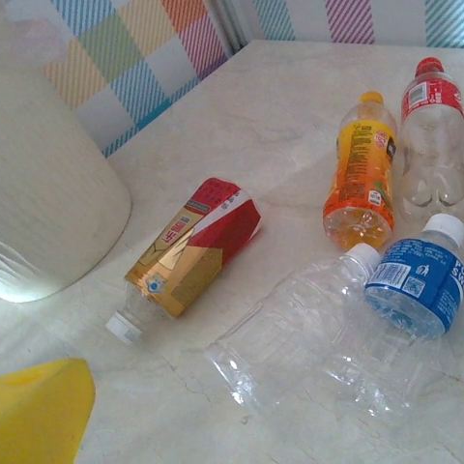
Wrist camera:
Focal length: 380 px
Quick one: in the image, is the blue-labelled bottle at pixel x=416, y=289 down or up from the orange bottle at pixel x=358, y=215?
down
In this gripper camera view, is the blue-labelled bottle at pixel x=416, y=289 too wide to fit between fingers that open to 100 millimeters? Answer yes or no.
no
